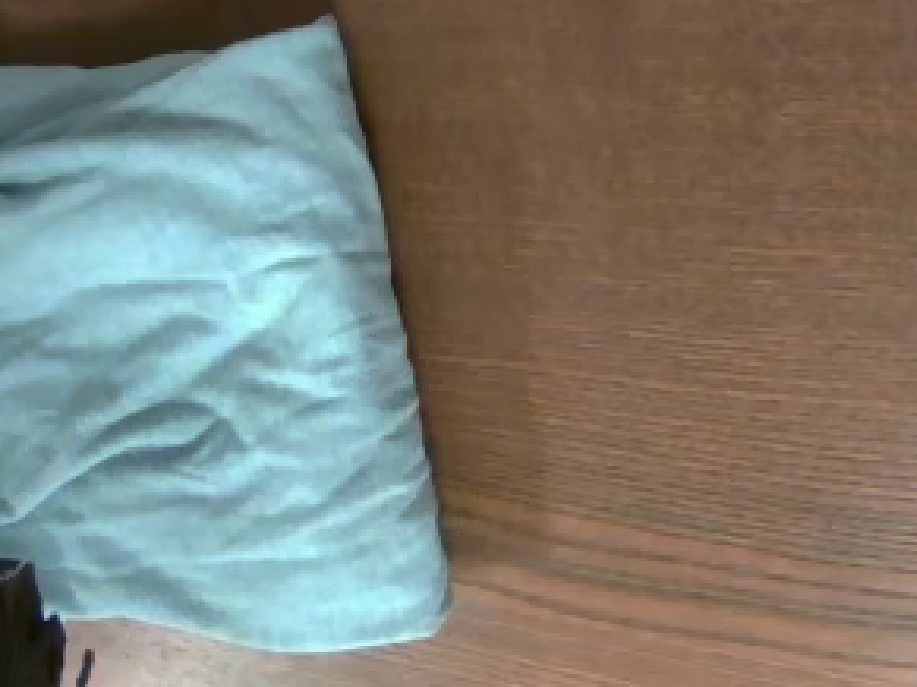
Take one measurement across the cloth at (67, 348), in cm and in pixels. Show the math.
Real size ≈ 15.6 cm
Edge pixels: (67, 67), (67, 612)
Apparent size = 612 − 67 = 545 px
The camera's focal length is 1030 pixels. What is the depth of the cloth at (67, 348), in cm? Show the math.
Distance = focal length × real size ÷ apparent size = 1030 × 15.6 ÷ 545 = 29.5 cm
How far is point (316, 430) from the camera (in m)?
0.259
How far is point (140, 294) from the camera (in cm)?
27.0
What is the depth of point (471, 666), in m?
0.296
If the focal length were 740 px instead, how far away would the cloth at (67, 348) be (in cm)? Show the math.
Distance = focal length × real size ÷ apparent size = 740 × 15.6 ÷ 545 = 21.2 cm
